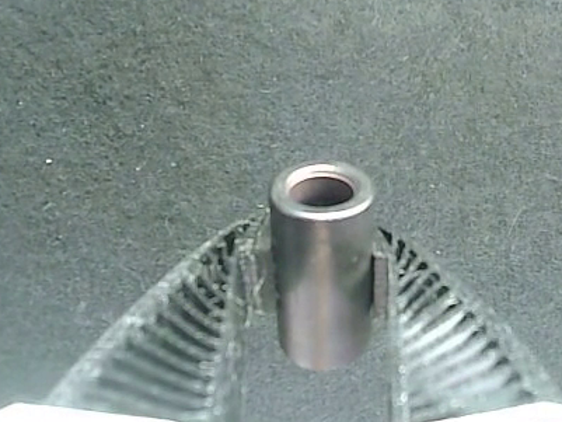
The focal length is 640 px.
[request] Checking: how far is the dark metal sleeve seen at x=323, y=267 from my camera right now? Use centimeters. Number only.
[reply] 11.2
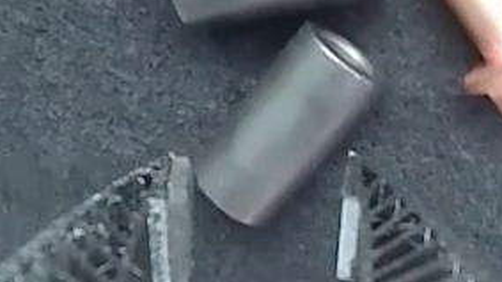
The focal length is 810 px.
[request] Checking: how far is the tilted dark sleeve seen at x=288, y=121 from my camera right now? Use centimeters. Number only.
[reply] 14.1
